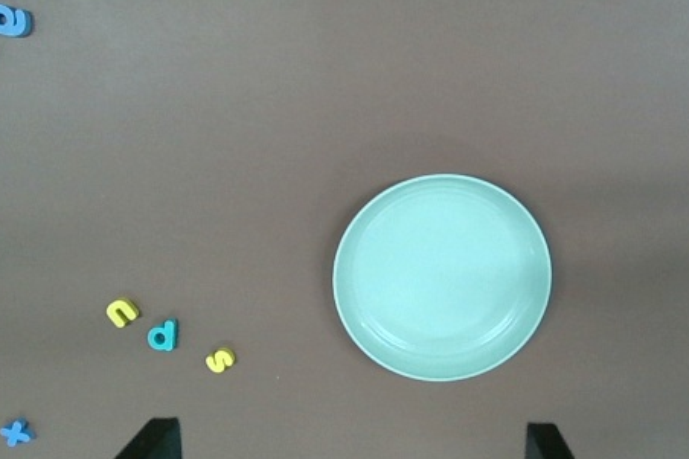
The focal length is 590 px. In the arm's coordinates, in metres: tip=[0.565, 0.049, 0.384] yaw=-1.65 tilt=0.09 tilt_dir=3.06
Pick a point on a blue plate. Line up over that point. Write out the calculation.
Blue plate: at (444, 259)
Spot straight below the gripper: (381, 202)
Error right in the image ~ 0.058 m
Error up in the image ~ -0.059 m
Image right, in the arm's axes = (cos(yaw), sin(yaw)) = (cos(-1.65), sin(-1.65)) = (-0.079, -0.997)
Image up, in the arm's axes = (-sin(yaw), cos(yaw)) = (0.997, -0.079)
Move = error right * image right + error up * image up = 0.058 * (-0.079, -0.997) + (-0.059) * (0.997, -0.079) = (-0.063, -0.053) m
Goal = tip + move = (0.565, 0.049) + (-0.063, -0.053) = (0.502, -0.004) m
Length of the move = sqrt((-0.063)**2 + (-0.053)**2) = 0.082 m
Lined up before moving (within 0.02 m)? 0.082 >= 0.02, so no
